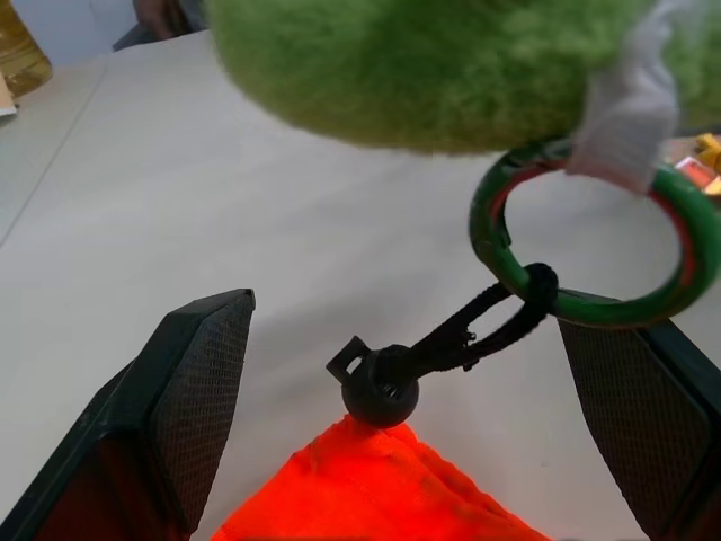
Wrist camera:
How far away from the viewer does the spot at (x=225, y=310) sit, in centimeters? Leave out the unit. 8.5
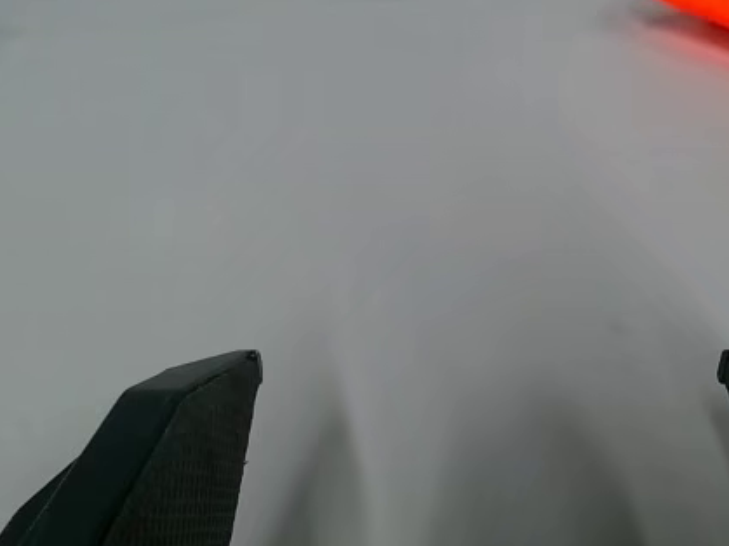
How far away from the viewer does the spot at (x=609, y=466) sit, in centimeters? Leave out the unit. 10.7
